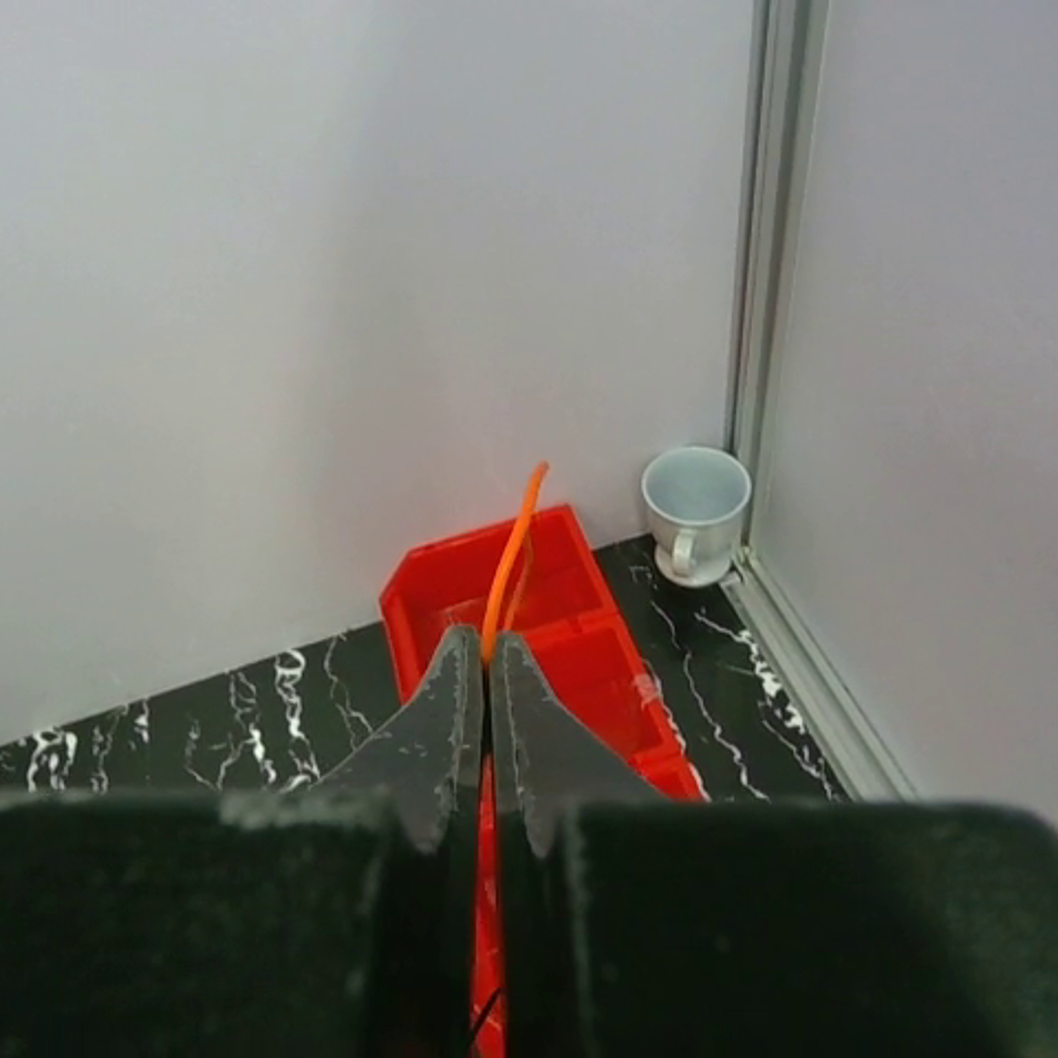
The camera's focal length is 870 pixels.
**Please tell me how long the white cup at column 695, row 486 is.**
11.8 centimetres

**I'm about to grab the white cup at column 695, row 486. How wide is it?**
7.1 centimetres

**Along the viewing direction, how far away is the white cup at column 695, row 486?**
72.2 centimetres

